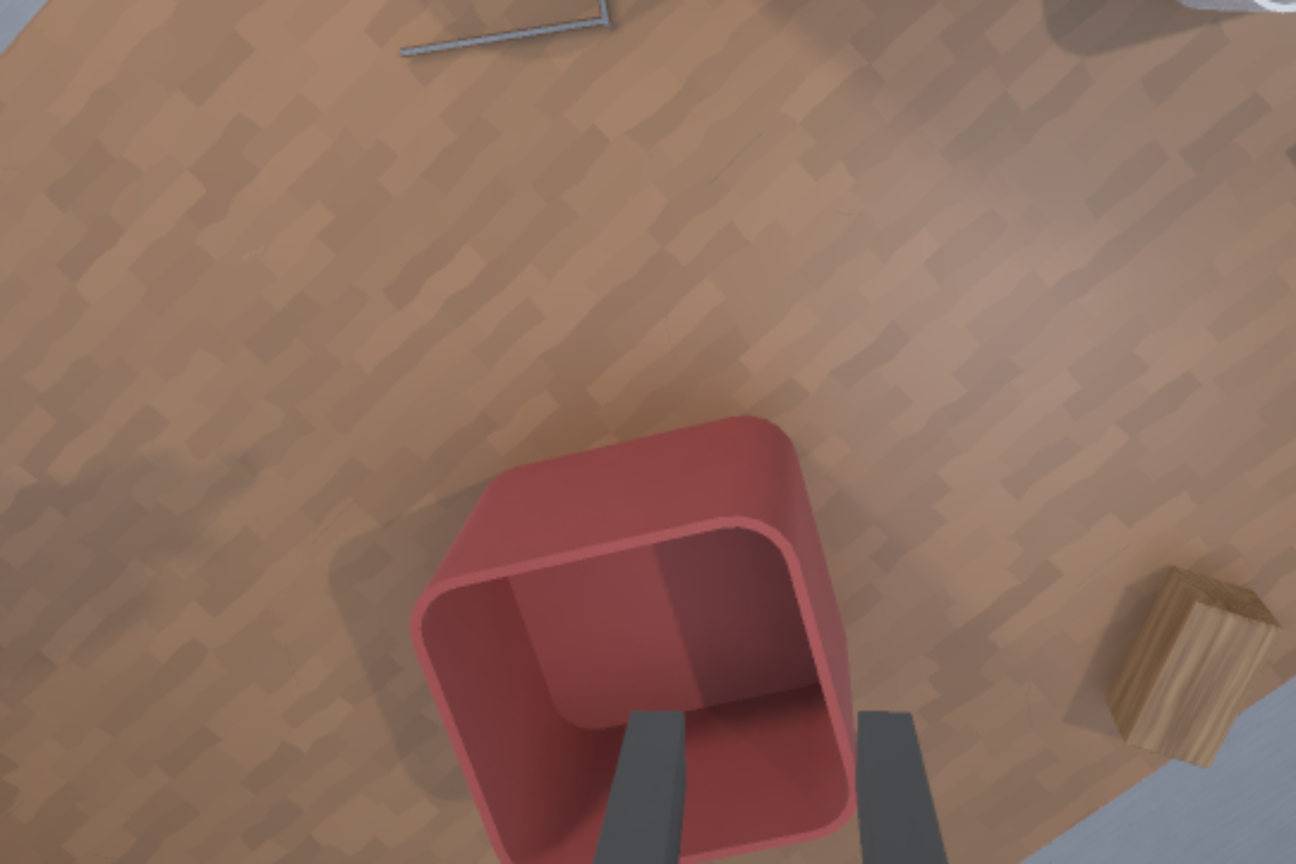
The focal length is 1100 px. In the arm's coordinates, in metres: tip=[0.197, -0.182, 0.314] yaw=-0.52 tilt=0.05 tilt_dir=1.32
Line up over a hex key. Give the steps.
Hex key: at (533, 29)
Where the gripper would land: (782, 227)
Offset right in the image ≈ -0.089 m
Offset up in the image ≈ 0.070 m
Image right, in the arm's axes = (cos(yaw), sin(yaw)) = (cos(-0.52), sin(-0.52)) = (0.868, -0.497)
Image up, in the arm's axes = (-sin(yaw), cos(yaw)) = (0.497, 0.868)
Move = offset right · image right + offset up · image up = -0.089 · (0.868, -0.497) + 0.070 · (0.497, 0.868) = (-0.042, 0.105) m
Target = tip + move = (0.197, -0.182) + (-0.042, 0.105) = (0.155, -0.077) m
Length of the move = √((-0.042)² + 0.105²) = 0.113 m
Already lined up (within 0.02 m)? 0.113 ≥ 0.02, so no
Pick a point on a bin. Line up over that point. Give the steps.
Bin: at (643, 645)
Where the gripper would land: (782, 227)
Offset right in the image ≈ -0.057 m
Offset up in the image ≈ -0.177 m
Image right, in the arm's axes = (cos(yaw), sin(yaw)) = (cos(-0.52), sin(-0.52)) = (0.868, -0.497)
Image up, in the arm's axes = (-sin(yaw), cos(yaw)) = (0.497, 0.868)
Move = offset right · image right + offset up · image up = -0.057 · (0.868, -0.497) + (-0.177) · (0.497, 0.868) = (-0.137, -0.125) m
Target = tip + move = (0.197, -0.182) + (-0.137, -0.125) = (0.060, -0.307) m
Length of the move = √((-0.137)² + (-0.125)²) = 0.185 m
Already lined up (within 0.02 m)? 0.185 ≥ 0.02, so no
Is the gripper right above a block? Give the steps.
Block: at (1191, 666)
Where the gripper would land: (782, 227)
Offset right in the image ≈ 0.159 m
Offset up in the image ≈ -0.165 m
Image right, in the arm's axes = (cos(yaw), sin(yaw)) = (cos(-0.52), sin(-0.52)) = (0.868, -0.497)
Image up, in the arm's axes = (-sin(yaw), cos(yaw)) = (0.497, 0.868)
Move = offset right · image right + offset up · image up = 0.159 · (0.868, -0.497) + (-0.165) · (0.497, 0.868) = (0.056, -0.222) m
Target = tip + move = (0.197, -0.182) + (0.056, -0.222) = (0.253, -0.404) m
Length of the move = √(0.056² + (-0.222)²) = 0.229 m
Lined up (within 0.02 m)? 0.229 ≥ 0.02, so no
